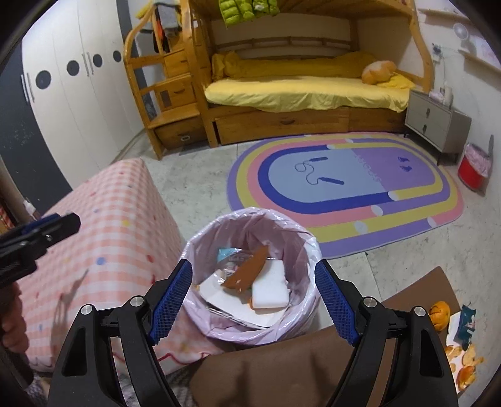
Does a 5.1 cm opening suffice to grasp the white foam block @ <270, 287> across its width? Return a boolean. false
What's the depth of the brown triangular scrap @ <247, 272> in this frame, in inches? 15.0 in
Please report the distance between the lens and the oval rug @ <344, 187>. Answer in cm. 82.4 cm
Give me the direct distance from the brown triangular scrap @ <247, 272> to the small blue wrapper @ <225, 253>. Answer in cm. 8.6 cm
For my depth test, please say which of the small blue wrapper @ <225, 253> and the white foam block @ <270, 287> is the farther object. the small blue wrapper
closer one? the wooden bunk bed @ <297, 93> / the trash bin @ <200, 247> the trash bin
